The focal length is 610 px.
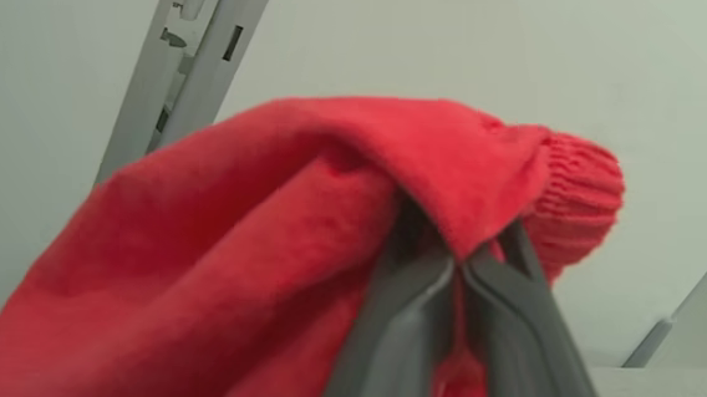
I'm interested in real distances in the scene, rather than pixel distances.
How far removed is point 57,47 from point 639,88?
66.1cm

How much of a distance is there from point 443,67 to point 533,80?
123 millimetres

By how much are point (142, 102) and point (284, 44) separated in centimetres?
13.9

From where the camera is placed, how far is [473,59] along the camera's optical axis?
65.0cm

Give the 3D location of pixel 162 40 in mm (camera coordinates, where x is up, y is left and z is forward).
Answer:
(141, 167, 553)

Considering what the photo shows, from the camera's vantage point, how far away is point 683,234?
100.2 centimetres

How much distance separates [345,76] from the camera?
2.035 feet

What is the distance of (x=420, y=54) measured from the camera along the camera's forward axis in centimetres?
62.9

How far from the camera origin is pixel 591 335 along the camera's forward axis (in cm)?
108.3

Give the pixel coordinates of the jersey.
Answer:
(203, 331)

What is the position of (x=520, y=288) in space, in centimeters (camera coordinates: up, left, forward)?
(-1.2, -2.2, 7.9)

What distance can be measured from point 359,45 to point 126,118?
0.228 metres

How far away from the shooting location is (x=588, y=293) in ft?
3.282

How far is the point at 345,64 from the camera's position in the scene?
24.11 inches

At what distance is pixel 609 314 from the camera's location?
1069mm
